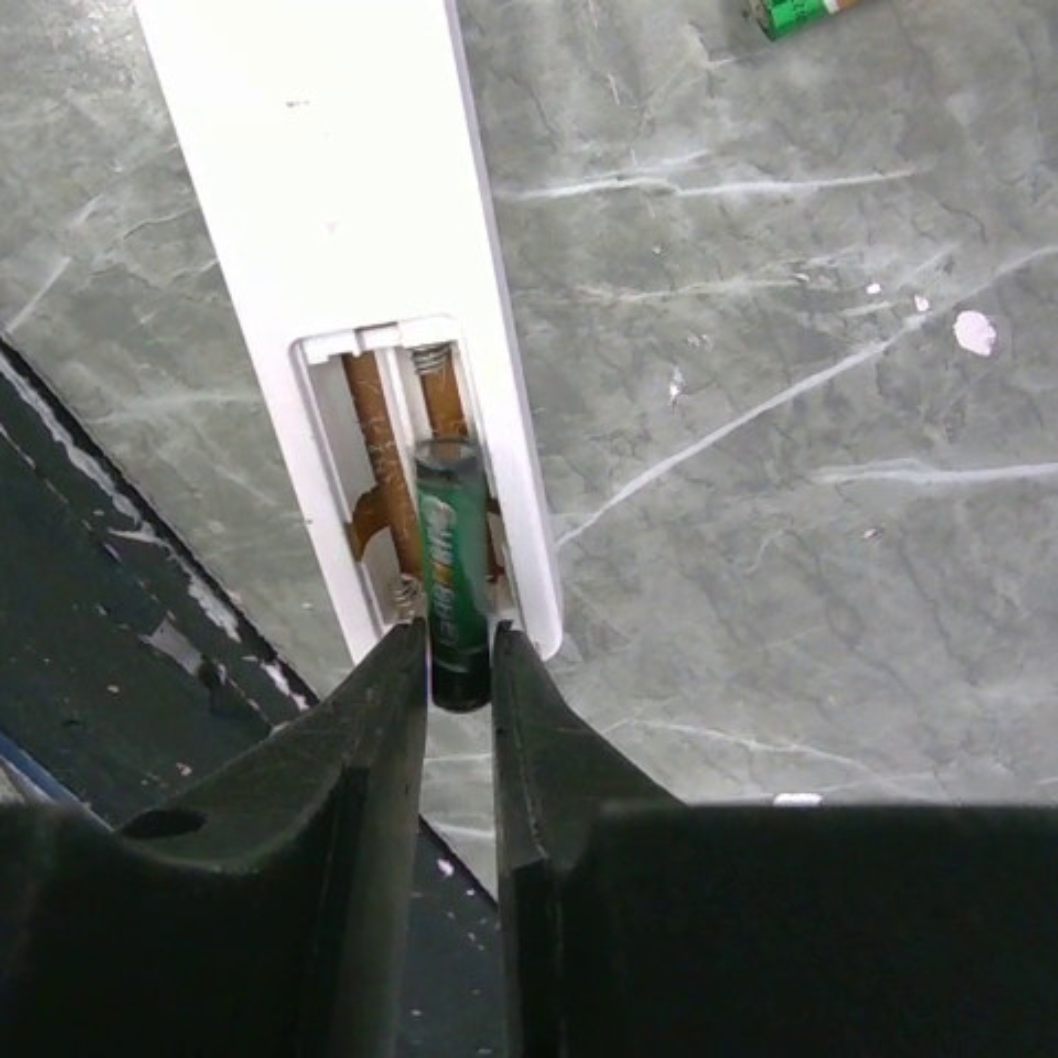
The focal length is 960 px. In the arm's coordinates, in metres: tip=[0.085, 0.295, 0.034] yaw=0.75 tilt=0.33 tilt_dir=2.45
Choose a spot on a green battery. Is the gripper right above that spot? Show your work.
Green battery: pixel (452, 483)
Going straight down, the gripper lands at: (468, 555)
Error right in the picture ≈ 0.000 m
Error up in the picture ≈ 0.030 m
Picture right, in the arm's axes = (cos(yaw), sin(yaw)) = (cos(0.75), sin(0.75)) = (0.732, 0.682)
Picture up, in the arm's axes = (-sin(yaw), cos(yaw)) = (-0.682, 0.732)
Move = error right × picture right + error up × picture up = 0.000 × (0.732, 0.682) + 0.030 × (-0.682, 0.732) = (-0.020, 0.022) m
New position = tip + move = (0.085, 0.295) + (-0.020, 0.022) = (0.065, 0.317) m
Distance to move = √((-0.020)² + 0.022²) = 0.030 m
Lined up (within 0.02 m)? 0.030 ≥ 0.02, so no
